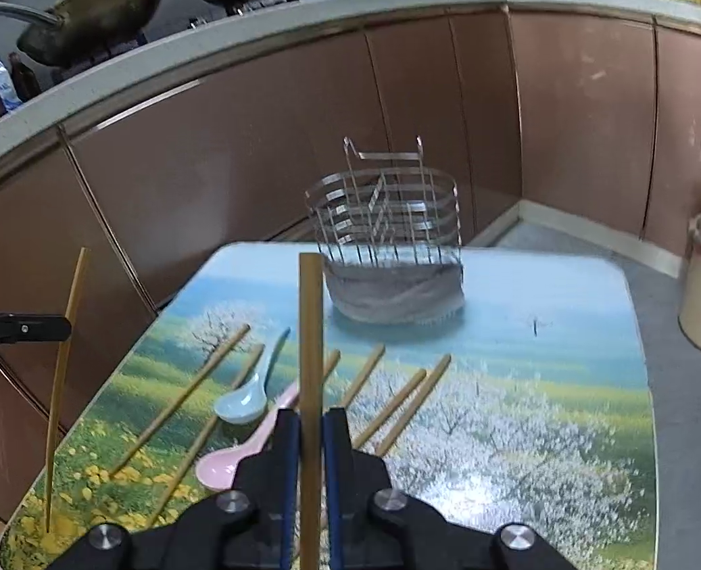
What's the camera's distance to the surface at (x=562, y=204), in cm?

119.6

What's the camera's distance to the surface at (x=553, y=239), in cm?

123.6

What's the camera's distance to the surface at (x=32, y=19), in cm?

39.9

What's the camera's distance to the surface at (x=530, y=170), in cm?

122.2

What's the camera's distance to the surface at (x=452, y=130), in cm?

94.3

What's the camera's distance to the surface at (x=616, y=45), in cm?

76.6

